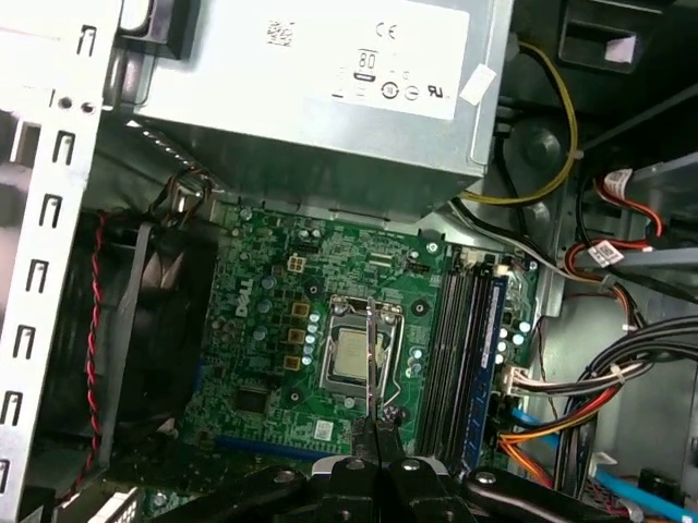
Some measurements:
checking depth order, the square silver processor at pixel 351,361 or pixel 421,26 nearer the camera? Pixel 421,26
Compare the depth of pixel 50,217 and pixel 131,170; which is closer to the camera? Pixel 50,217
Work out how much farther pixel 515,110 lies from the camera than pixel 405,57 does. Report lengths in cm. Approx. 15.4cm
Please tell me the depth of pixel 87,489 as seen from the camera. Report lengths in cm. Approx. 21.1cm
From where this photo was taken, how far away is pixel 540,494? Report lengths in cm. Approx. 10.4cm
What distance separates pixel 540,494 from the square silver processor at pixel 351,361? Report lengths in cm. Approx. 19.6cm
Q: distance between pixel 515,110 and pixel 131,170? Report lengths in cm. Approx. 26.2cm
